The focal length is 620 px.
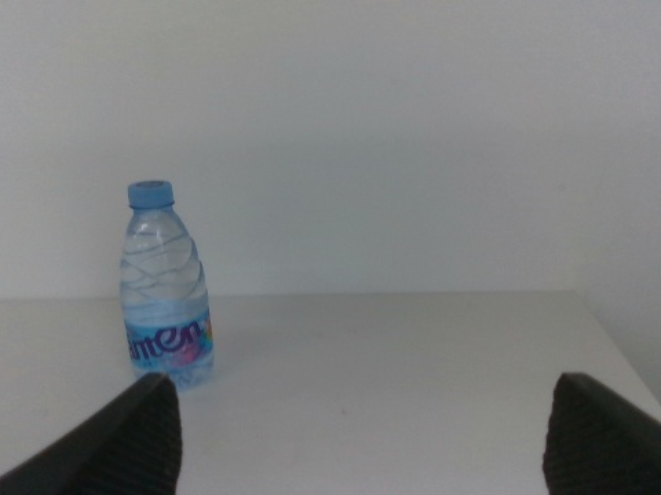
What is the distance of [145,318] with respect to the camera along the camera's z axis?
467 mm

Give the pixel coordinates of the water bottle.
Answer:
(168, 292)

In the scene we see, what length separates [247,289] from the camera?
671 millimetres

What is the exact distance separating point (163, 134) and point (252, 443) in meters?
0.330

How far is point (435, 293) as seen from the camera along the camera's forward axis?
2.161 feet

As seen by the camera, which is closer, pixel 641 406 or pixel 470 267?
pixel 641 406

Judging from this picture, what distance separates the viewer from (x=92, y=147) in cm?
62.4

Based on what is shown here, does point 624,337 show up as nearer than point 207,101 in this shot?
No

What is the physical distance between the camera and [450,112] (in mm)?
593

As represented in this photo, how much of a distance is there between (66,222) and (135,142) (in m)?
0.118

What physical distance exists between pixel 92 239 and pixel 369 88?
0.328m

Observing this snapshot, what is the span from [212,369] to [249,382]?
0.040m

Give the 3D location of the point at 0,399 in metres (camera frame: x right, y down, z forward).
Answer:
(-0.254, 0.117, 0.484)

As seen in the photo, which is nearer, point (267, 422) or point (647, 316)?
point (267, 422)

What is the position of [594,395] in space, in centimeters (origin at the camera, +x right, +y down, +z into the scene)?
(4.3, 2.4, 10.3)

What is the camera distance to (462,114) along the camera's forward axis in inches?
23.37

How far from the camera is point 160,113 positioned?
0.608 m

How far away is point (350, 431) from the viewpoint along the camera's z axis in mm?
435
